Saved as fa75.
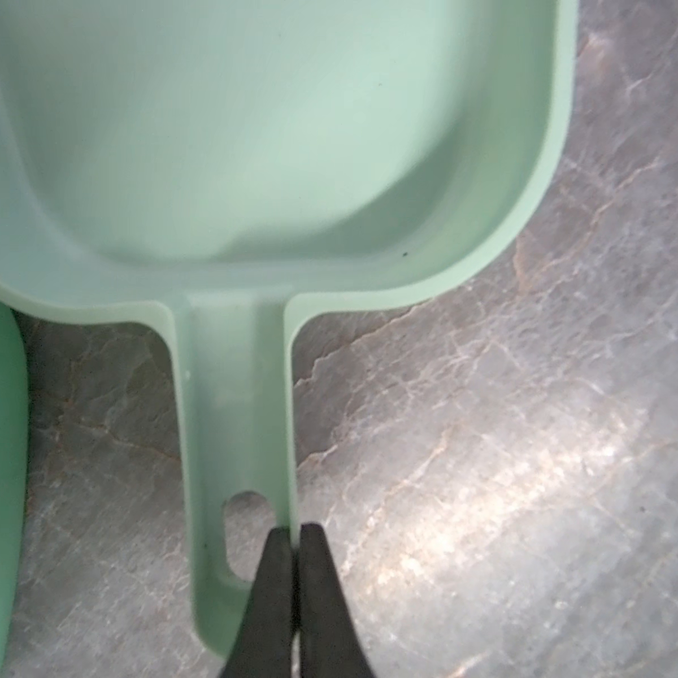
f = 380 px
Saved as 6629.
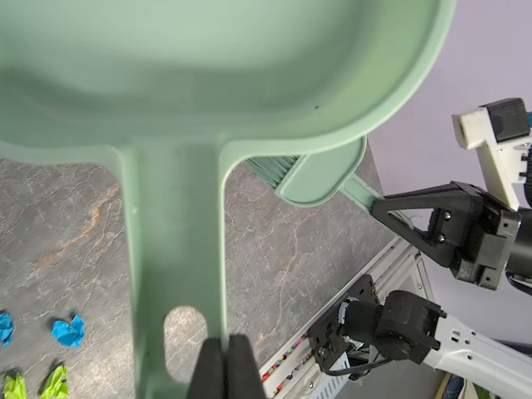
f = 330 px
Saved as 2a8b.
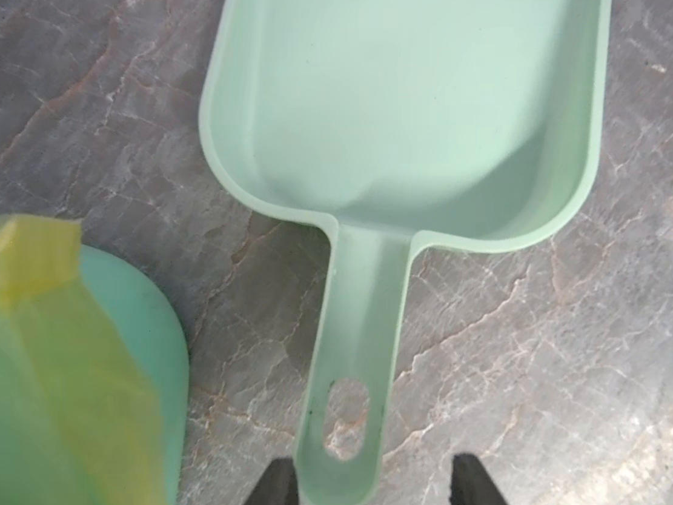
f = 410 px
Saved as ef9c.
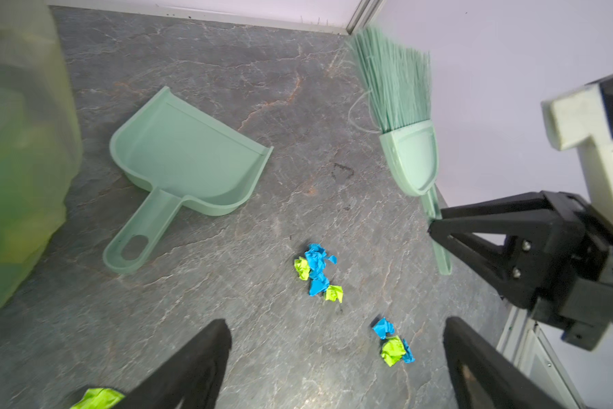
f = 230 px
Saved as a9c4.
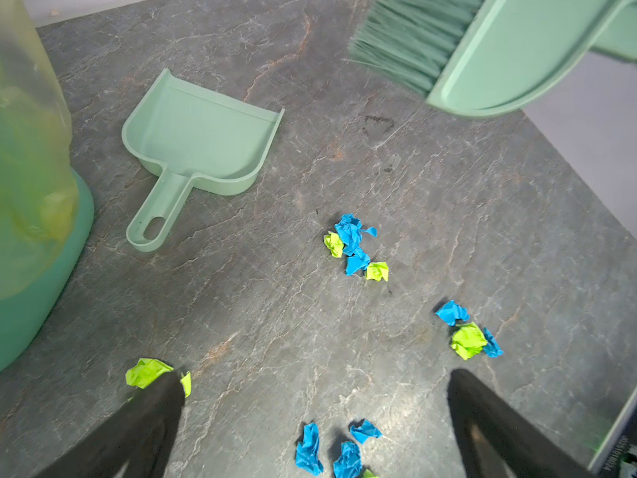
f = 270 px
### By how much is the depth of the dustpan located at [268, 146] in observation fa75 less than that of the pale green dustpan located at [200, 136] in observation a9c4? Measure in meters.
0.200 m.

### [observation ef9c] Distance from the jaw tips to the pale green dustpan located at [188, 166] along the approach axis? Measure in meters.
0.207 m.

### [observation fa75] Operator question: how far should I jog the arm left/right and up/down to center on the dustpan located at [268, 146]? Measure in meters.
0.004 m left, 0.084 m up.

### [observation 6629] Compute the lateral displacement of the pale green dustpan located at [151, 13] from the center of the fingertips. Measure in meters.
0.019 m left.

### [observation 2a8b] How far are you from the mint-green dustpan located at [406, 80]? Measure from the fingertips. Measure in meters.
0.140 m.

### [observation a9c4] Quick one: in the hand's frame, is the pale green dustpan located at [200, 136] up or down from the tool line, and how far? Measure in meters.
0.045 m up.

